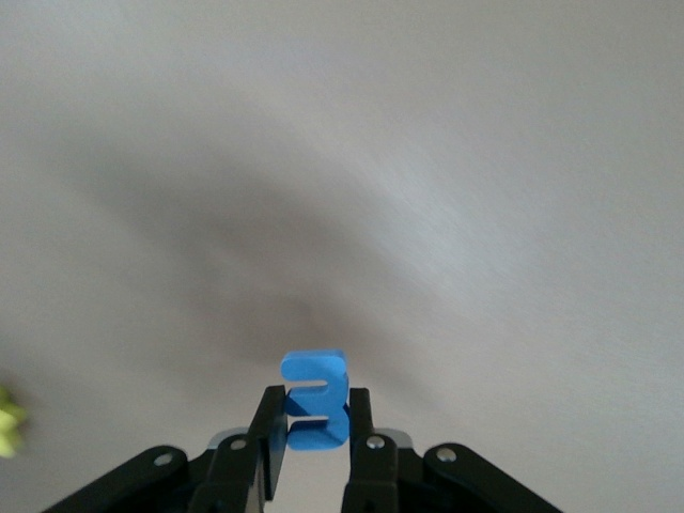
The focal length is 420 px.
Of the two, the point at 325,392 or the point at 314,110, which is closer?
the point at 325,392

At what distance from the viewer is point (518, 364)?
0.680ft

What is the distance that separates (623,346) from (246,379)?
0.191 meters

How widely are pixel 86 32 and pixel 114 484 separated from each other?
194 mm

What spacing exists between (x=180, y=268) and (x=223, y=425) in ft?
0.273

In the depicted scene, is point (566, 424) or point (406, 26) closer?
point (406, 26)

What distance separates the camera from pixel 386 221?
19.9cm

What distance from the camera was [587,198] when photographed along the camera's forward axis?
7.80 inches

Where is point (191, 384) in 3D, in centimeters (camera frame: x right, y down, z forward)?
(-7.7, 6.4, 20.8)

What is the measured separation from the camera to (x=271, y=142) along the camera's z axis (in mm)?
195

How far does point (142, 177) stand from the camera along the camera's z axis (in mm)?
196

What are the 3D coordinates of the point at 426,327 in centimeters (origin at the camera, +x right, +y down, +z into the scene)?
(4.1, 3.4, 20.5)

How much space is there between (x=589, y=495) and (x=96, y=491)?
23.2cm

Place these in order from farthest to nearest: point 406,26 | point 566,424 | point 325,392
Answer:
point 566,424 > point 406,26 > point 325,392

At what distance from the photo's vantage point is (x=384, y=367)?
20.7 centimetres

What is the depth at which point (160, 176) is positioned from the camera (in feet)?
0.644

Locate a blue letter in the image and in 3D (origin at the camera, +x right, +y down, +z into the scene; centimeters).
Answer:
(317, 399), at (-0.9, 4.9, 14.3)

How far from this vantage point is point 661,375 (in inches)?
8.19
